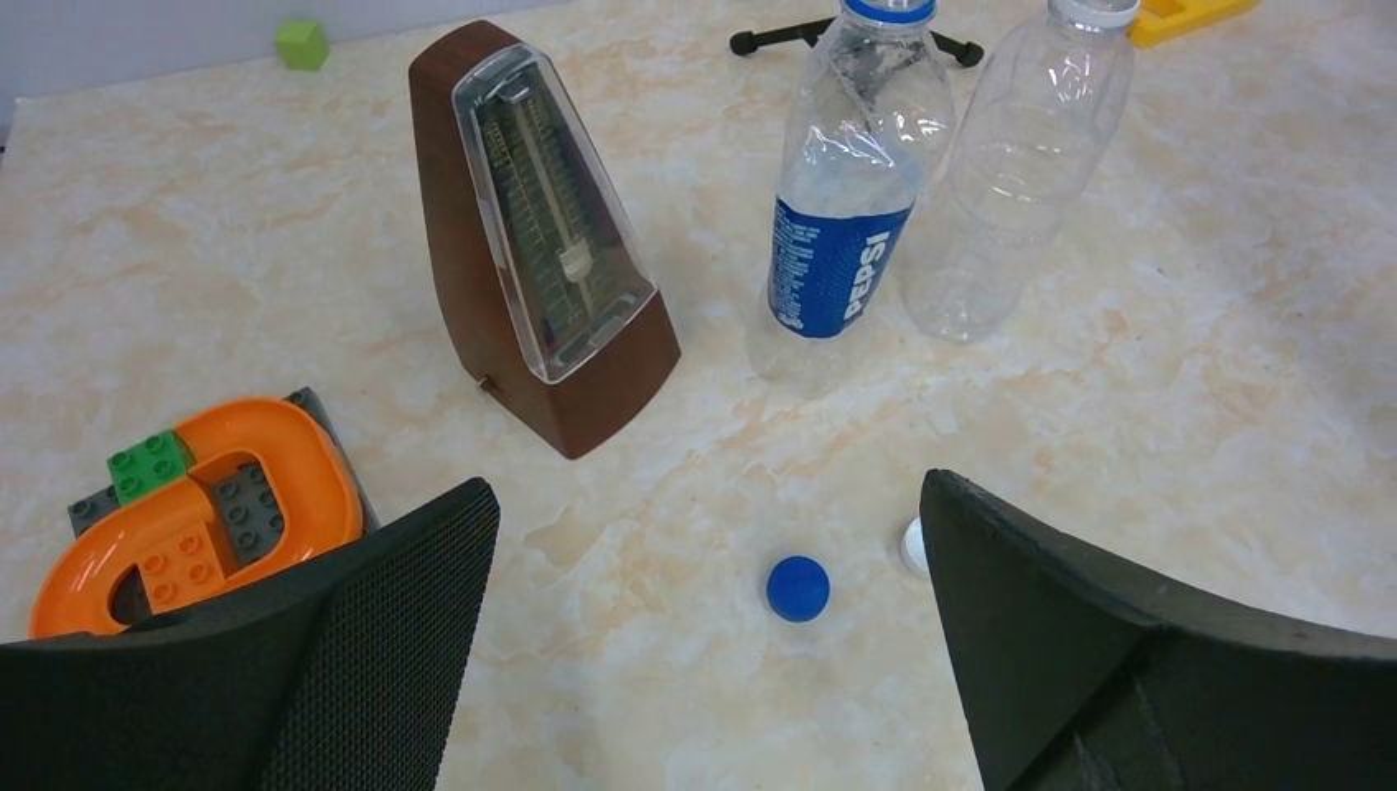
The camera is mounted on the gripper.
Query: Where, left or right, would the green brick at x=152, y=462 be in a left-right mirrored copy of the picture?
Result: right
Query: Sorting the blue cap at x=798, y=584 and the metronome by pixel x in descending order, which comes first, the blue cap at x=798, y=584 or the metronome?
Result: the blue cap
Query: If someone said the blue cap at x=798, y=584 is to the right of the green brick at x=152, y=462 in this photo, would they be wrong?
Result: no
Query: If this image had been mistakenly mirrored left-to-right, on which side of the labelled bottle at x=870, y=124 would the metronome appear, right or left?
Result: right
Query: Which would need a smaller patch of clear table to be put down, the blue cap at x=798, y=584 or the metronome?
Result: the blue cap
